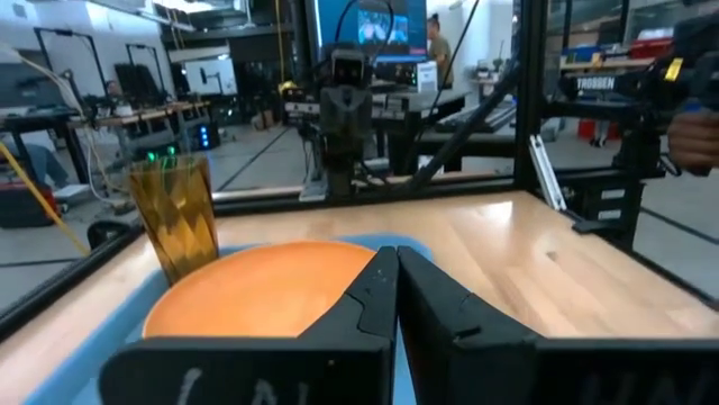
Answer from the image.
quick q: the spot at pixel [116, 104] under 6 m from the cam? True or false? True
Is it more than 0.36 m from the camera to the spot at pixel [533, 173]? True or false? True
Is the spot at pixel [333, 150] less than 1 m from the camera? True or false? True
